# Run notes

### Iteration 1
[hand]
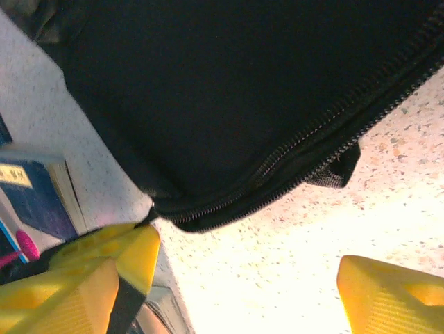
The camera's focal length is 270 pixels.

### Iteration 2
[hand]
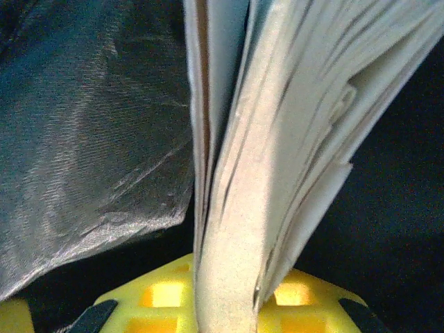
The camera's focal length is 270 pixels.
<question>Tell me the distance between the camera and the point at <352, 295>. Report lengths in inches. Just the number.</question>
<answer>2.5</answer>
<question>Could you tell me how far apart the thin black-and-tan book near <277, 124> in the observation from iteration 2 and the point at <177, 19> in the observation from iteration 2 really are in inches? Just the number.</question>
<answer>3.7</answer>
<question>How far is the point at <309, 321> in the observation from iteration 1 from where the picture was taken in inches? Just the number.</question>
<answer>8.5</answer>
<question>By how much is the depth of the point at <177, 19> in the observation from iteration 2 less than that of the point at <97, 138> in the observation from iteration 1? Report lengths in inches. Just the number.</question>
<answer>6.1</answer>
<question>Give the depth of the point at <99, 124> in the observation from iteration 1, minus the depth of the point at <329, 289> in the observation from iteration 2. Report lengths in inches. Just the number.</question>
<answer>4.6</answer>
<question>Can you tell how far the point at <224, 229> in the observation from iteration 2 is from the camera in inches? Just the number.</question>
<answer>2.2</answer>
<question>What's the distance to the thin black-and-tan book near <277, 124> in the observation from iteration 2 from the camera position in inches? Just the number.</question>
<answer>2.1</answer>
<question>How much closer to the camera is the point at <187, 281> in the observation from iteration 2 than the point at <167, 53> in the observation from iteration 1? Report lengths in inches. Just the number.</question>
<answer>3.4</answer>
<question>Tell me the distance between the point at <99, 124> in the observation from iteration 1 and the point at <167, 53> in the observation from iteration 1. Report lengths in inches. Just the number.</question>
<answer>2.7</answer>
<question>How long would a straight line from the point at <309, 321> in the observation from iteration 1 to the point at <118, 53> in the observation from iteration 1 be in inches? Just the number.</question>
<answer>9.6</answer>
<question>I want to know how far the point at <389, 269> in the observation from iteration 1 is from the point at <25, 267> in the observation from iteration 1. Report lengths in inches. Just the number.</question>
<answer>7.6</answer>
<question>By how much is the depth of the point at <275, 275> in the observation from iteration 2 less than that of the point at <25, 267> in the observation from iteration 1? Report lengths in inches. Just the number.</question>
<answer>3.9</answer>
